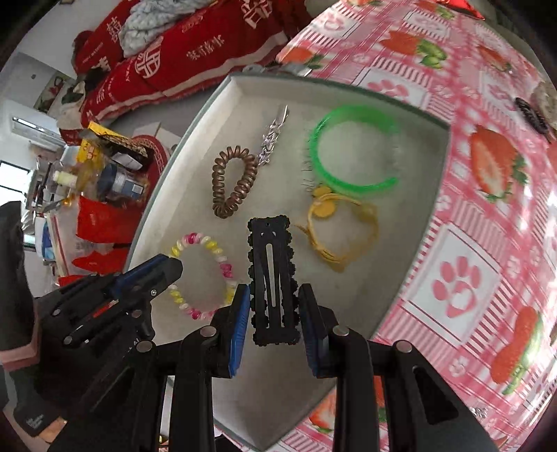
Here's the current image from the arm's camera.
- the spot at (435, 108) camera range: 12.7 centimeters
- range to the spot at (205, 140): 19.5 centimeters
- camera depth of the grey tray at (181, 181): 19.6 centimeters
- larger camera distance the black scalloped snap clip at (273, 278) or the silver hair clip at (273, 137): The silver hair clip
- closer one (the spot at (379, 127), the spot at (196, 95)): The spot at (379, 127)
